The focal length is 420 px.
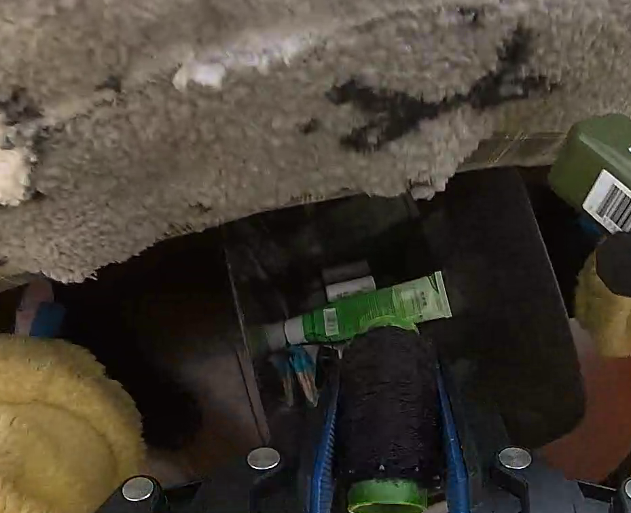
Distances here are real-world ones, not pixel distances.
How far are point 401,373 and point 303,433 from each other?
2.9 centimetres

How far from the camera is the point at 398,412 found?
91mm

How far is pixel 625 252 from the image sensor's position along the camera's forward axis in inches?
3.35

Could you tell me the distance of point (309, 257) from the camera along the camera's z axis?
0.430m

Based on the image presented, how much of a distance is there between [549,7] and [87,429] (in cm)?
32.1

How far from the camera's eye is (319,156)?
15.8 cm

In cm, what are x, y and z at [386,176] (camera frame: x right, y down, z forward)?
(3.0, -3.5, 17.7)

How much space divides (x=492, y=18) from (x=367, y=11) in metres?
0.040

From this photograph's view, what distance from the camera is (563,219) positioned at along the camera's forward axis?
1.301 ft

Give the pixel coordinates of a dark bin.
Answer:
(526, 313)

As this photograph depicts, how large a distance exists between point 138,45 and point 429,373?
11.2 cm

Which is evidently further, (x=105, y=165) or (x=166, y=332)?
(x=166, y=332)

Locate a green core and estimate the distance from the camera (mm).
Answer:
[388, 497], 80 mm

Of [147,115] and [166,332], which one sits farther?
[166,332]

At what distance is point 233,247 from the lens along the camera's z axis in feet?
0.767

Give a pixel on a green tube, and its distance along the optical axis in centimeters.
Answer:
[367,308], 40.2 centimeters

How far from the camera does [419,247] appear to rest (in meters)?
0.407

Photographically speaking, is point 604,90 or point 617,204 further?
point 604,90

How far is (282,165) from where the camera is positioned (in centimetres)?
15.7

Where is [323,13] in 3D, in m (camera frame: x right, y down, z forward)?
(0.000, -0.061, 0.094)
